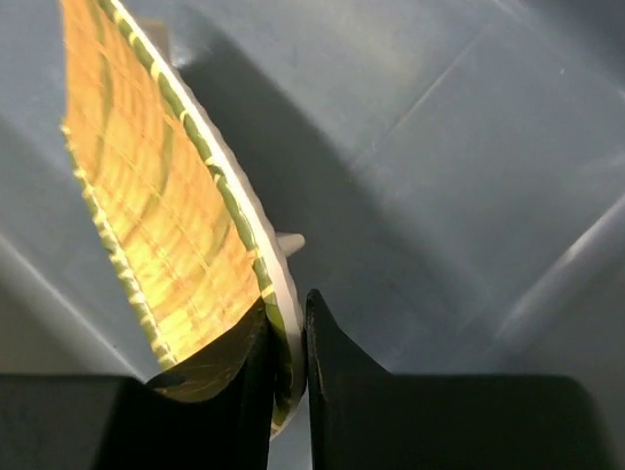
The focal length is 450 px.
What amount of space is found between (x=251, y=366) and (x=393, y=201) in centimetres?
16.4

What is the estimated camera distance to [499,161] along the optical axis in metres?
0.228

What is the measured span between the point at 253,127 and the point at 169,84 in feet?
0.404

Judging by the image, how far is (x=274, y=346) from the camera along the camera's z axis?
0.390 feet

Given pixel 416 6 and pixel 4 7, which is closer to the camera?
pixel 416 6

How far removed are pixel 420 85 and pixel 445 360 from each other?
0.144 metres

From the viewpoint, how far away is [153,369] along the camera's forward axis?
264 mm

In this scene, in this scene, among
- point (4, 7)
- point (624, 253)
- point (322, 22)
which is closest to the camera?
point (624, 253)

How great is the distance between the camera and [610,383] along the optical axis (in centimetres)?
22.4

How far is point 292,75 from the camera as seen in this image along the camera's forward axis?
0.240 m

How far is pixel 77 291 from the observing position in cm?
26.9

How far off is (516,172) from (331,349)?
0.177 meters

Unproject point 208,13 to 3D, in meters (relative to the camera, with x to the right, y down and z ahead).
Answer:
(-0.057, -0.121, 0.245)

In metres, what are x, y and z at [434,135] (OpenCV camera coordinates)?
(0.063, -0.051, 0.232)

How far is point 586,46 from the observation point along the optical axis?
0.702ft

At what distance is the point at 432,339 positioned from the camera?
0.779 ft

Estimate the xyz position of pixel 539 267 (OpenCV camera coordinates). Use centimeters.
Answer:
(11.5, 1.7, 22.7)

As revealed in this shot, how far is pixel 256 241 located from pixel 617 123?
7.89 inches

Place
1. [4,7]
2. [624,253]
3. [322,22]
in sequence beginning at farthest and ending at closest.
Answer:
[4,7], [322,22], [624,253]

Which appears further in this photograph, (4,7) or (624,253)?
(4,7)

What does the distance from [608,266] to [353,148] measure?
0.449ft

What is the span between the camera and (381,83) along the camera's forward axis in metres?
0.234

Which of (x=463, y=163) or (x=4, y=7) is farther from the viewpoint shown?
(x=4, y=7)
